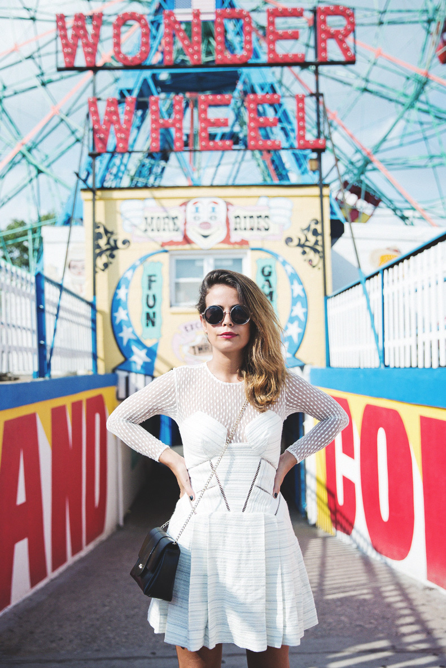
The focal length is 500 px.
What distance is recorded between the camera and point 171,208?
8.62 meters

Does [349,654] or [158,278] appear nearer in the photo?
[349,654]

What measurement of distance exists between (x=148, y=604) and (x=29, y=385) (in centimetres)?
231

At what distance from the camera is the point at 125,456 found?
9.19 metres

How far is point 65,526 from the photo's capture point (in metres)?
5.68

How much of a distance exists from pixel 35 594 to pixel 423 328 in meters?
4.29

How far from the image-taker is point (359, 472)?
601cm

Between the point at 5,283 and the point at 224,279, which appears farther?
the point at 5,283

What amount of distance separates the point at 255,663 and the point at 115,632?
2.55 meters

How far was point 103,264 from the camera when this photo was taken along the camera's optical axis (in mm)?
8609

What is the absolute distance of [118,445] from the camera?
858 centimetres

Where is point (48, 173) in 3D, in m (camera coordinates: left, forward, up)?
(5.72, 16.31, 5.25)

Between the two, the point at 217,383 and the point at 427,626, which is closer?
the point at 217,383

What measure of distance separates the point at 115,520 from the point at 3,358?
15.4ft

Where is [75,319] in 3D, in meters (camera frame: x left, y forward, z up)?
(2.17, 7.35, 0.22)

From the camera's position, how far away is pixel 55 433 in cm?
543

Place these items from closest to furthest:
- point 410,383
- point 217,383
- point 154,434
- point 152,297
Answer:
point 217,383, point 410,383, point 152,297, point 154,434

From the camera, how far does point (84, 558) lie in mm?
6191

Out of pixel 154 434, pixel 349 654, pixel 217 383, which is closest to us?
pixel 217 383

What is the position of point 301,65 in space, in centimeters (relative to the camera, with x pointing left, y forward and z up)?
(-134, 851, 460)

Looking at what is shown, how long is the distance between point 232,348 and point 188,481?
52 centimetres

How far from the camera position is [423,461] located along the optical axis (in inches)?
171

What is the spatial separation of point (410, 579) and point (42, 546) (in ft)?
11.6
